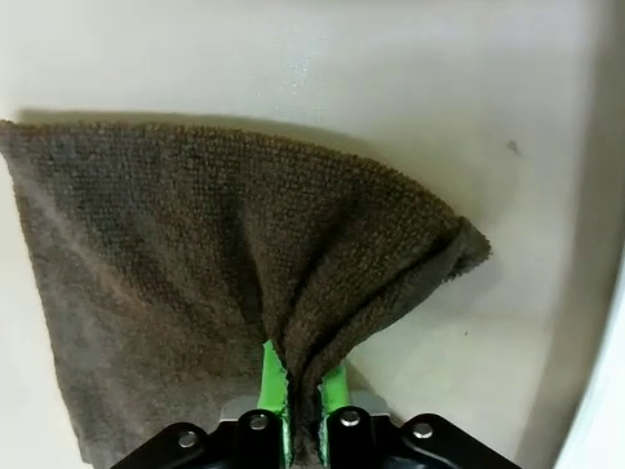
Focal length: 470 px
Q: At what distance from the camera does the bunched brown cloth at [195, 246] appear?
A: about 135 mm
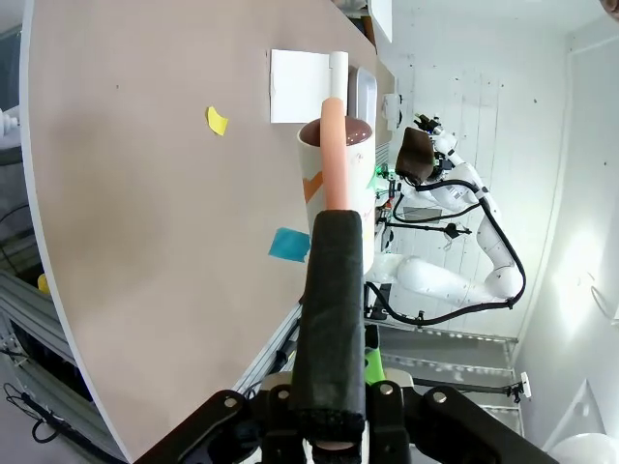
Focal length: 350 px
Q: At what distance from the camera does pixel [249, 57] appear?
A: about 377 mm
